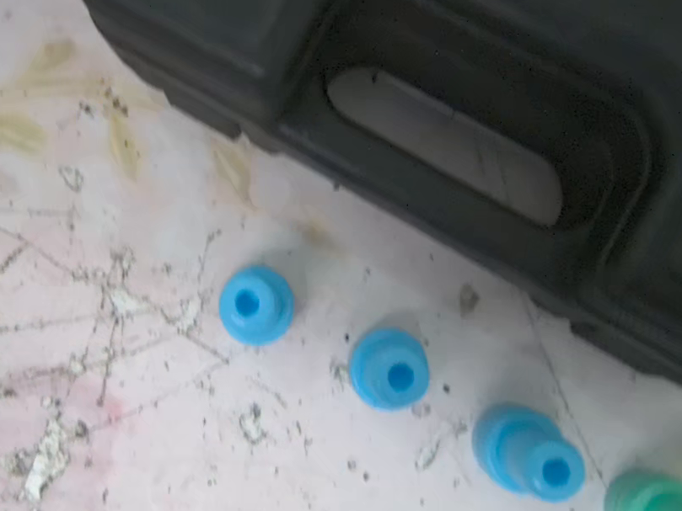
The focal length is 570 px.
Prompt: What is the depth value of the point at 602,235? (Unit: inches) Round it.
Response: ~6 inches

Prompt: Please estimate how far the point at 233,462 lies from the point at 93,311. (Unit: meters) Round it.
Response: ~0.07 meters

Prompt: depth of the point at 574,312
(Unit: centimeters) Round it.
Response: ~18 centimeters

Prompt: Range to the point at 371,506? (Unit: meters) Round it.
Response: ~0.20 meters

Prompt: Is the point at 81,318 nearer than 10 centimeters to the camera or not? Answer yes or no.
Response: no

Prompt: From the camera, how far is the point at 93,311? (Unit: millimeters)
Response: ~202 millimeters

